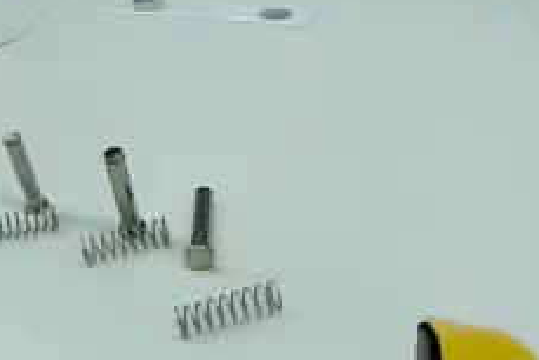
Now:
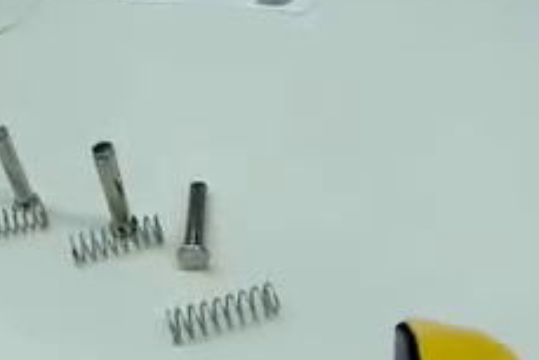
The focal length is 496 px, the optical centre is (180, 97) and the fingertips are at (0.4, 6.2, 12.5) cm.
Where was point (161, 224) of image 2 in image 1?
[168, 226]
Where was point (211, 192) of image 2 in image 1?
[216, 197]
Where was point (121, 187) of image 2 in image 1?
[130, 190]
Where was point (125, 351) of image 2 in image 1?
[130, 350]
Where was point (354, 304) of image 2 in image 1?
[356, 301]
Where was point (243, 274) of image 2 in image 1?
[247, 272]
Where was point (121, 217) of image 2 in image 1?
[130, 220]
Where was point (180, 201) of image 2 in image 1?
[186, 204]
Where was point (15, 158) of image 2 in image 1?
[27, 163]
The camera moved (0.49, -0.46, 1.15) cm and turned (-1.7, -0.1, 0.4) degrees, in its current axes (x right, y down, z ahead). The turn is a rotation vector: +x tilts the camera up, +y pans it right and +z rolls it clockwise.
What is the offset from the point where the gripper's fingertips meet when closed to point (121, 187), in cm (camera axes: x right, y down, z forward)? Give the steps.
Same point in image 1: (130, 190)
Lens distortion: small
Without the rotation = (130, 190) rotated by (1.7, 0.1, -0.4) degrees = (132, 175)
Shift in y = 175 - 187 = -12 px
Pixels from centre = 175 - 97 = 78 px
Depth = (focal length * move down - pixels from centre * move ahead) / shift = (496 * (-0.46) - 78 * 1.15) / (-12) = (-228.16 - 89.7) / (-12) = -317.86 / (-12) = 26.5 cm
Right of the camera = (x - centre x) * depth / focal length = (121 - 180) * 26.5 / 496 = -3.2 cm
Down from the camera = (y - centre y) * depth / focal length = (187 - 97) * 26.5 / 496 = 4.8 cm
Offset = (right, down, depth) - fingertips = (-3.2, 4.8, 26.5) - (0.4, 6.2, 12.5) = (-3.6, -1.4, 14.0) cm
Would closing now pinch that exact spot? no
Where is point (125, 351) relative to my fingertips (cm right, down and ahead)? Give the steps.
Same point in image 1: (130, 350)
Lens distortion: too large to triangulate
Depth by eye ~ 20.8 cm
Right of the camera ~ -2.5 cm
Down from the camera ~ 11.8 cm
Offset = (right, down, depth) - fingertips = (-2.5, 11.8, 20.8) - (0.4, 6.2, 12.5) = (-2.9, 5.6, 8.3) cm
Would closing now pinch that exact spot? no
